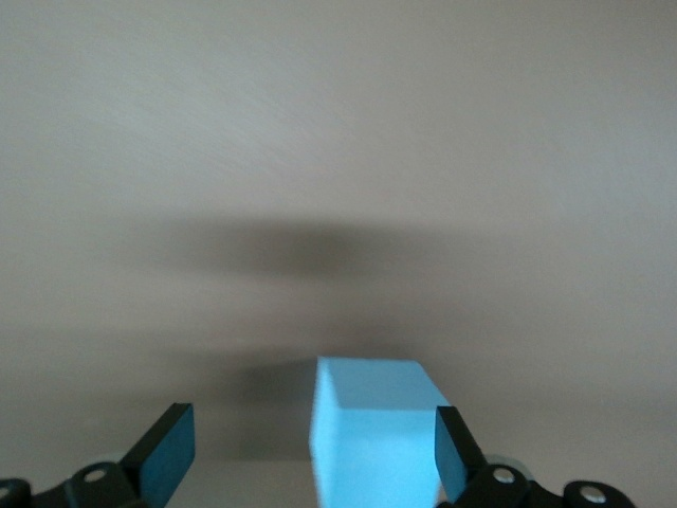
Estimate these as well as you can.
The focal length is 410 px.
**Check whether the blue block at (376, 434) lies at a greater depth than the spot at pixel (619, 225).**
No

